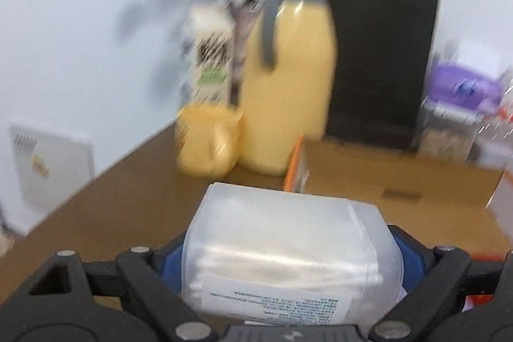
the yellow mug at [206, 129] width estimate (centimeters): 9
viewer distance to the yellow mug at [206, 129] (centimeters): 45
